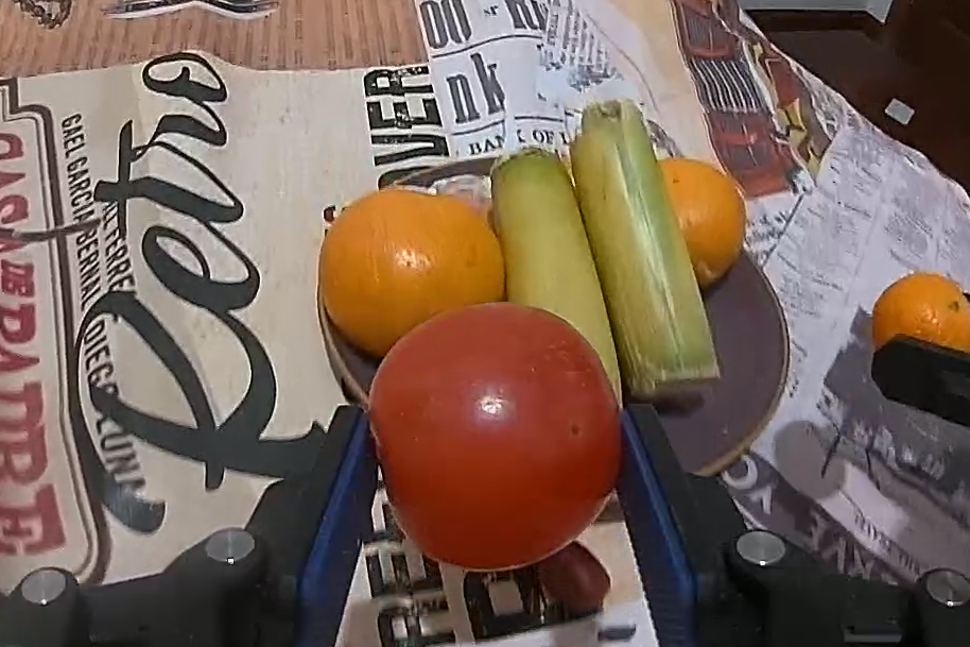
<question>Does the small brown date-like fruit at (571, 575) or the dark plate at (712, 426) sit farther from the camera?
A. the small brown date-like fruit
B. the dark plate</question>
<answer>B.</answer>
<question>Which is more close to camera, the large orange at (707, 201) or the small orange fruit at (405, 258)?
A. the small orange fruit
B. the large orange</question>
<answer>A.</answer>
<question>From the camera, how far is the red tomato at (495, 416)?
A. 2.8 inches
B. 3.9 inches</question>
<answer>B.</answer>
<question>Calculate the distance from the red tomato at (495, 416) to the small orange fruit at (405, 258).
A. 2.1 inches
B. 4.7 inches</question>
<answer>B.</answer>
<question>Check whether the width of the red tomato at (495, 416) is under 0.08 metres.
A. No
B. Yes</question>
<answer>B.</answer>
